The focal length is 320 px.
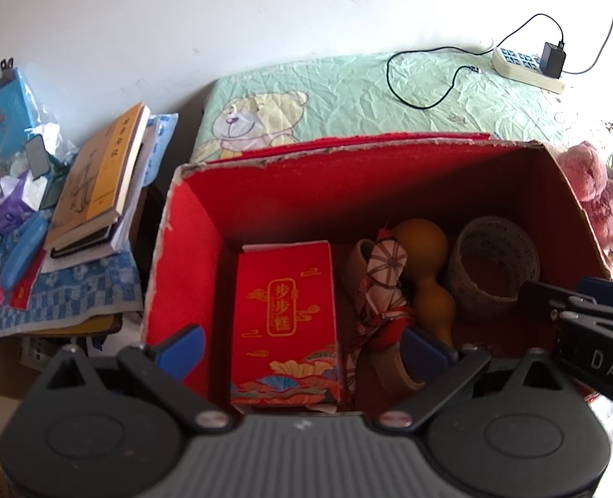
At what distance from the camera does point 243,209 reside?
10.15 inches

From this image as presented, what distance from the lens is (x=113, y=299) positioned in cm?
33.2

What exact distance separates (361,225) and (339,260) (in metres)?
0.041

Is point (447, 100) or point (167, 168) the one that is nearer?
point (447, 100)

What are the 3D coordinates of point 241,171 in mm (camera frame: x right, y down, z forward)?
(-47, -56, 217)

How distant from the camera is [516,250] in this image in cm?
24.2

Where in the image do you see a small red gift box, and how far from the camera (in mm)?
(287,321), 230 mm

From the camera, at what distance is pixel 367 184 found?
0.237 metres

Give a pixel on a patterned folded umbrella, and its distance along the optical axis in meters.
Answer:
(380, 292), 0.231 meters

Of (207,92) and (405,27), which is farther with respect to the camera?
(207,92)

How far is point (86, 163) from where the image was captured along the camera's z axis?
1.419 ft

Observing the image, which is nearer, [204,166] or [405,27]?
[204,166]

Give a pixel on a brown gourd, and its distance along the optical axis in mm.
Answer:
[426,267], 243 mm

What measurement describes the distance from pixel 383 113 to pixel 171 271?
1.216 ft

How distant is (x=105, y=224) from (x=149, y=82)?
14.04 inches

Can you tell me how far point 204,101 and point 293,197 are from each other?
482mm

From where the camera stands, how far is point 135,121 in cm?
43.3

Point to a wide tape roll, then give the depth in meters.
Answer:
(494, 262), 0.276 meters

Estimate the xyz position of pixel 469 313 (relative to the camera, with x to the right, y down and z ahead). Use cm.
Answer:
(13.7, 5.4, 23.5)

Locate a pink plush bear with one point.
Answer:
(599, 191)

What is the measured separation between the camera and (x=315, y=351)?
21.5cm

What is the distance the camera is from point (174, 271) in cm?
19.6

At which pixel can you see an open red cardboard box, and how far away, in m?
[195,241], 0.233 m
